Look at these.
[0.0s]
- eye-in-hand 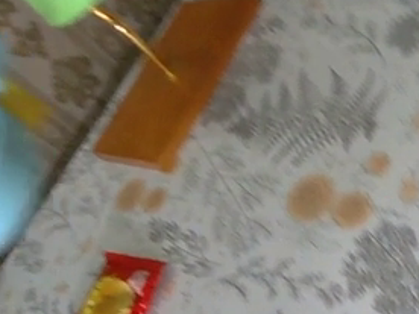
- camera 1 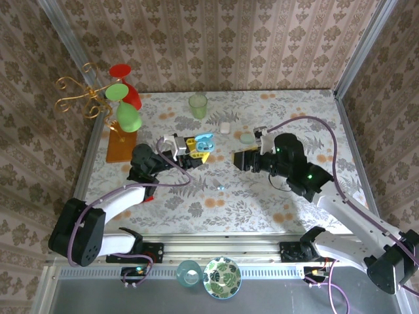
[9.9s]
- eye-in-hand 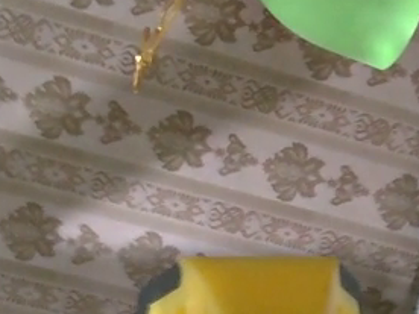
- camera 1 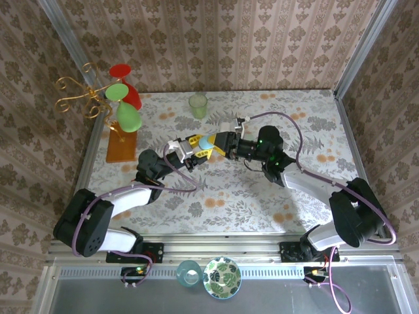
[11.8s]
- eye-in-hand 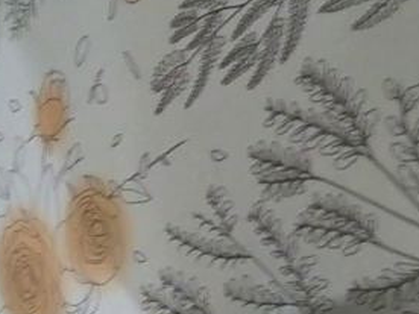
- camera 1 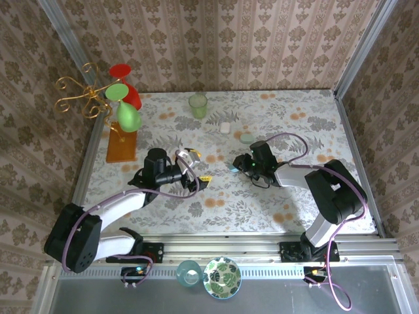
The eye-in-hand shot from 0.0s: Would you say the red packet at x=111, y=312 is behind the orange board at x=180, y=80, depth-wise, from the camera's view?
No.
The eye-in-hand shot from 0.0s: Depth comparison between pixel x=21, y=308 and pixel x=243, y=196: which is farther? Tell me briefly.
That would be pixel x=21, y=308.
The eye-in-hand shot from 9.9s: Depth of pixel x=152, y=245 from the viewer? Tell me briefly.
Close to 68.3 cm.
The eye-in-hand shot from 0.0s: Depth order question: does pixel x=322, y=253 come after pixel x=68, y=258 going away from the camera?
No.
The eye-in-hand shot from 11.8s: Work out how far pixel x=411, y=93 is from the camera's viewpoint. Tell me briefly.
It's roughly 9.6 cm from the lens.
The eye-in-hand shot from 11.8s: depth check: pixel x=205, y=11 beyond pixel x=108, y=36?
No.
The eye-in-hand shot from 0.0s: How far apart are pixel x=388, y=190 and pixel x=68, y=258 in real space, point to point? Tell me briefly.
About 34.2 cm apart.
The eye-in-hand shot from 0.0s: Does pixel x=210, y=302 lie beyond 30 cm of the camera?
Yes.
